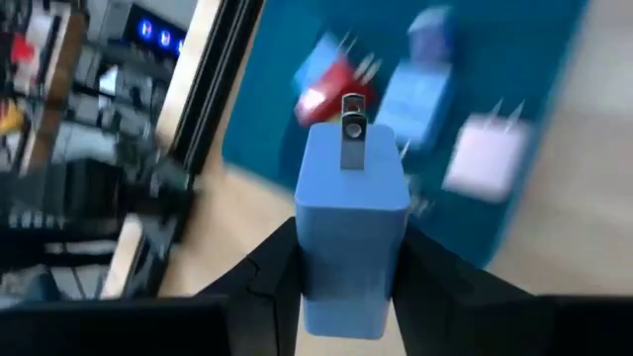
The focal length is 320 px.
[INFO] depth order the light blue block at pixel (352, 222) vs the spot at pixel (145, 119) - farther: the spot at pixel (145, 119)
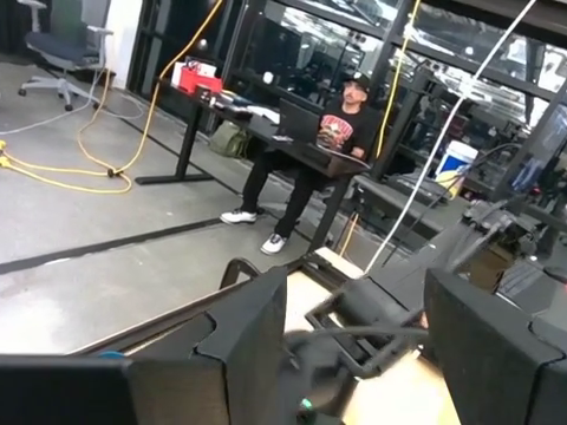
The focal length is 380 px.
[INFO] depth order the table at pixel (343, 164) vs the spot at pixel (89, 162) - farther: the spot at pixel (89, 162)
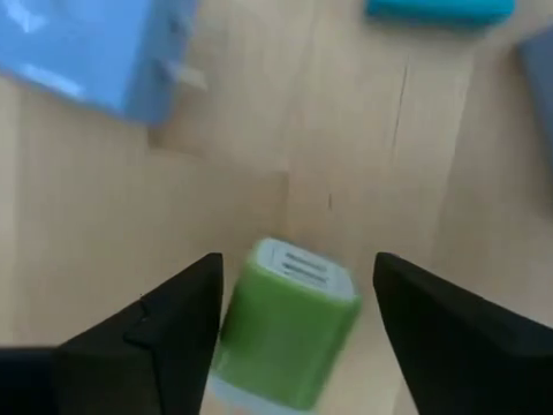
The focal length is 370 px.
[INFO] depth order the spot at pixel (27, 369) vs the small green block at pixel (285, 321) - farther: the small green block at pixel (285, 321)
